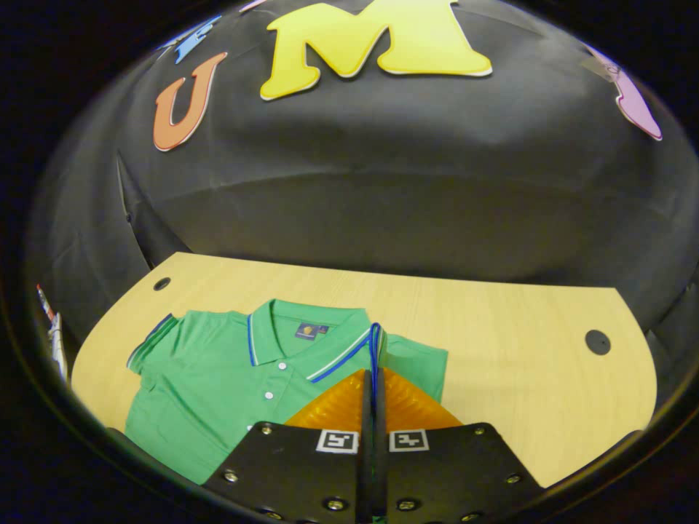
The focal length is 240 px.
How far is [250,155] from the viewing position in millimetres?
340

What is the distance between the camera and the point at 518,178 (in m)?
0.23

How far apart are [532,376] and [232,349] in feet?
1.21

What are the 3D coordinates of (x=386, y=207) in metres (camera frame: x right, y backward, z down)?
(0.052, -0.328, -0.090)

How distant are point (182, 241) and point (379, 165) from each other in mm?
587

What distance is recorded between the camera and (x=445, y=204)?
29.3 centimetres

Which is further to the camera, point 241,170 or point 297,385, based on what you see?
point 241,170

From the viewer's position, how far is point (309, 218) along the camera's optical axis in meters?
0.38

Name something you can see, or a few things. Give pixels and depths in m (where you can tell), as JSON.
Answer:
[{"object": "desk", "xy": [503, 320], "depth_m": 0.253}, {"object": "collar", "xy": [303, 338], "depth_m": 0.273}, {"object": "blue-trimmed sleeve cuff", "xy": [375, 346]}]

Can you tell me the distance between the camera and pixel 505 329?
0.783 feet

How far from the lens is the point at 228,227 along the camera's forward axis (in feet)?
1.48

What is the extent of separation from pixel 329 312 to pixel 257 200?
262 mm

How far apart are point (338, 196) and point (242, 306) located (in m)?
0.25

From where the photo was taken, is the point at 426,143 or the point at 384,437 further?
the point at 426,143

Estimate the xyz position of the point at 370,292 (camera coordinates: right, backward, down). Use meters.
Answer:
(0.031, -0.350, 0.052)

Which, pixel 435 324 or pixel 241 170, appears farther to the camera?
pixel 241 170

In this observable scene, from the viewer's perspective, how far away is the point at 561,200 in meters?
0.21

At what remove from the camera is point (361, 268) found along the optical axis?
412 mm
